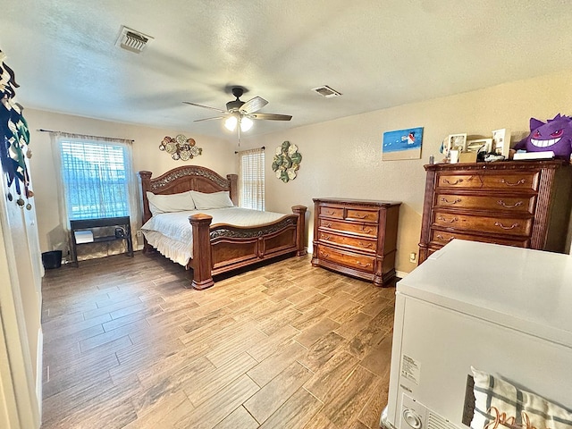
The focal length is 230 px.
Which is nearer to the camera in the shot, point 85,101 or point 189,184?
point 85,101

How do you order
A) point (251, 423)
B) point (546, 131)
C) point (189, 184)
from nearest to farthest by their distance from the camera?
point (251, 423) → point (546, 131) → point (189, 184)

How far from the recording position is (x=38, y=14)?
1.45 meters

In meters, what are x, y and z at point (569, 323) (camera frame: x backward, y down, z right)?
(-0.72, 0.33, 0.87)

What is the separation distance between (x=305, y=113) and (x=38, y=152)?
13.1ft

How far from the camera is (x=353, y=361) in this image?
1771mm

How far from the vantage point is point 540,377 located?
75 centimetres

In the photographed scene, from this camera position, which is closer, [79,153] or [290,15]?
[290,15]

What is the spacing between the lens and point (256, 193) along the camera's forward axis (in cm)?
538

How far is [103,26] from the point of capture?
1559 millimetres

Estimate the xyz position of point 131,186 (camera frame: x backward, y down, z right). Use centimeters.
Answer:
(-429, -51, -281)

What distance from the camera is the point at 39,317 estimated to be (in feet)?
6.69

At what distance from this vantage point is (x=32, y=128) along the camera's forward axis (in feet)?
11.1

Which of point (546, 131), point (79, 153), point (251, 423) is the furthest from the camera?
point (79, 153)

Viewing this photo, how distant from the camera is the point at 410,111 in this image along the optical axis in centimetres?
301

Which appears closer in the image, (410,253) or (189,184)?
(410,253)

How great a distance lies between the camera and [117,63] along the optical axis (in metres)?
2.03

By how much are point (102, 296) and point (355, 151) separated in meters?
3.81

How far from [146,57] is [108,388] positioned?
2460 millimetres

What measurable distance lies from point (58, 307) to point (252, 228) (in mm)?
2269

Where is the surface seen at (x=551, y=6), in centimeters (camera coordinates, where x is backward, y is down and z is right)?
(-133, -117, 150)

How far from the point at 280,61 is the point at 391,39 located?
85cm

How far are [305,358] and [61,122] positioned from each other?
4751 mm
